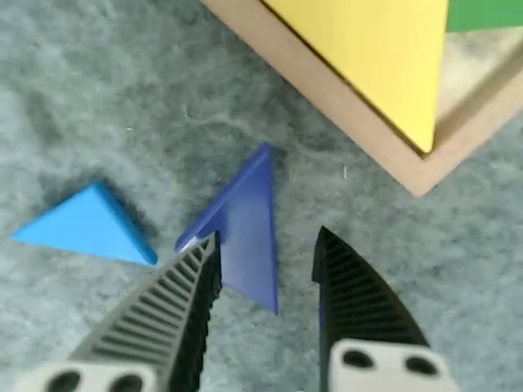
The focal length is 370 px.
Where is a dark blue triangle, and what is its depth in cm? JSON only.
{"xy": [243, 233], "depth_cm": 13.0}
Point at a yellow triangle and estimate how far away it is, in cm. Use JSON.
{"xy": [376, 57], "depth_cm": 10.1}
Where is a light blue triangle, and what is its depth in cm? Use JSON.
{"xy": [86, 231], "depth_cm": 12.6}
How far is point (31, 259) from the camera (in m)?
0.141
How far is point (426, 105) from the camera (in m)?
0.108
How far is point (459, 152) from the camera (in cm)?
11.5
